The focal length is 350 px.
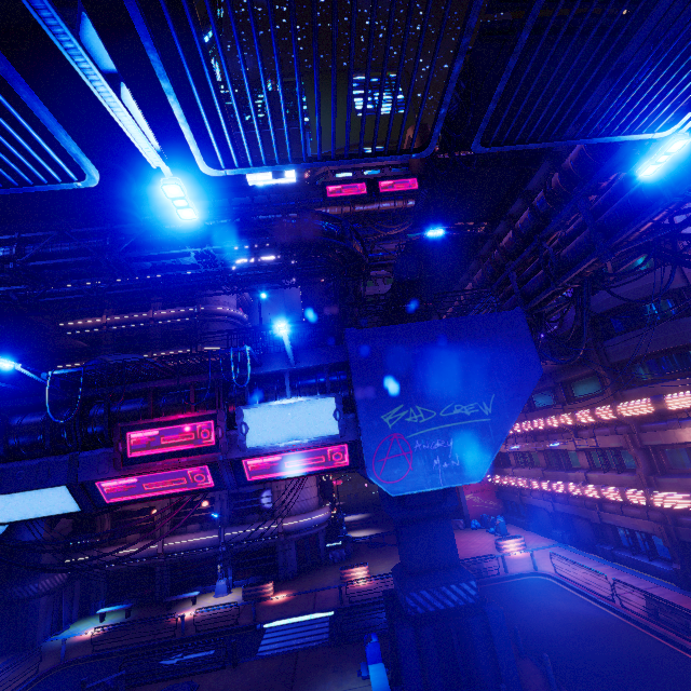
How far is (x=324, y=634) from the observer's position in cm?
1906

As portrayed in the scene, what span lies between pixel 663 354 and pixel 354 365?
58.1 ft

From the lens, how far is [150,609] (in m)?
26.5

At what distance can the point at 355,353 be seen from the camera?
13195mm

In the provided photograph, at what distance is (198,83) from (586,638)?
3021 inches

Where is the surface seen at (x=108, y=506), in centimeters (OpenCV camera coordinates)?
(-852, 580, 1242)

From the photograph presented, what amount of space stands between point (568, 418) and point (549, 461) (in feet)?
21.8

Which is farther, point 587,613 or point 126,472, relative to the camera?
point 587,613

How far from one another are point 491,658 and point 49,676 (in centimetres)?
2378

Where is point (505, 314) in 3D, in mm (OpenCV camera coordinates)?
(6471, -1242, 13945)

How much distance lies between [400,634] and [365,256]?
2058 centimetres

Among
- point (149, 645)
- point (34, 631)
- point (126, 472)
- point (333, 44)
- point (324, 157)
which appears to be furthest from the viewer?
point (34, 631)

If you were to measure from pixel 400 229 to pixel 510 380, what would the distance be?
144 ft

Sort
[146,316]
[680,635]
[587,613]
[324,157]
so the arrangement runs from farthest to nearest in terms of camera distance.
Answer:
[146,316] → [587,613] → [680,635] → [324,157]

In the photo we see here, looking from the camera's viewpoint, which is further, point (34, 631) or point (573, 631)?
point (34, 631)

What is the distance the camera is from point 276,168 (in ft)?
14.2

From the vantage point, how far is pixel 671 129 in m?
4.67

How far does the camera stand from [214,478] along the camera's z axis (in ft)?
41.1

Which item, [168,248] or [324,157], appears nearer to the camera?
[324,157]

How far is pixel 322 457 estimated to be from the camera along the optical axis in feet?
41.9

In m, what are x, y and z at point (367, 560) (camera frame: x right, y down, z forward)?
(1.93, 18.82, 30.19)

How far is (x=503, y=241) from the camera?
1748cm

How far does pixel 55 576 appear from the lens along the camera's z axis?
2589 centimetres
